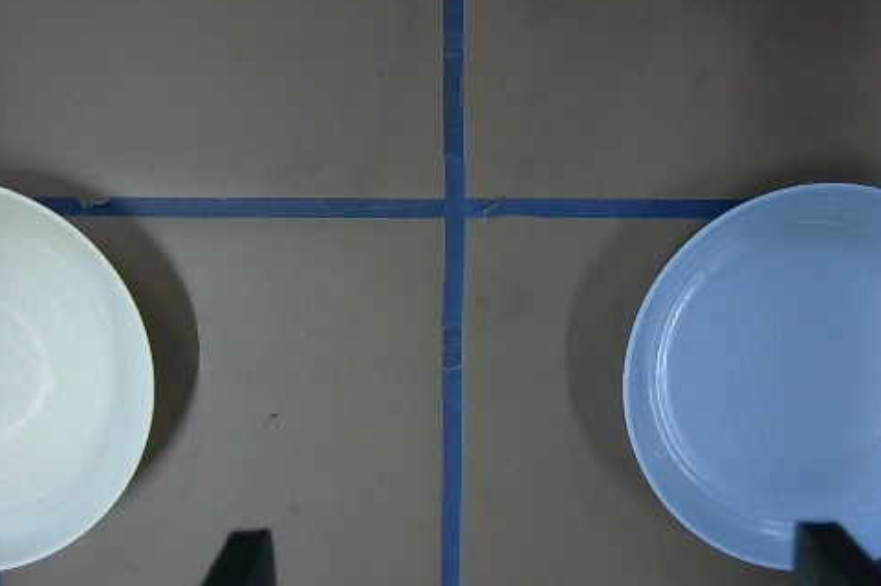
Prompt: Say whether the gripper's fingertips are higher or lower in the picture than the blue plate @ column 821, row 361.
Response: The gripper's fingertips are lower in the picture.

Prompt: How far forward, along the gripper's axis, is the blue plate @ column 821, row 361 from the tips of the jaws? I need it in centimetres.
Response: 28.6 centimetres along the approach axis.

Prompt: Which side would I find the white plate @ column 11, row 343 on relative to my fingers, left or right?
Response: Left, that's it.

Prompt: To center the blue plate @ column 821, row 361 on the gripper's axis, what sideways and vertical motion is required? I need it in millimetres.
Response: To center the blue plate @ column 821, row 361 on the tool axis, the gripper moves 175 millimetres to the right and 39 millimetres down.

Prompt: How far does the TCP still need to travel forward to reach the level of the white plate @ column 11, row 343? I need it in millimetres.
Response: 273 millimetres in the pointing direction.

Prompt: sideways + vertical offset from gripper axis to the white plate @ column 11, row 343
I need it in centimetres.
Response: You'd move 24.5 centimetres to the left and 2.7 centimetres down.

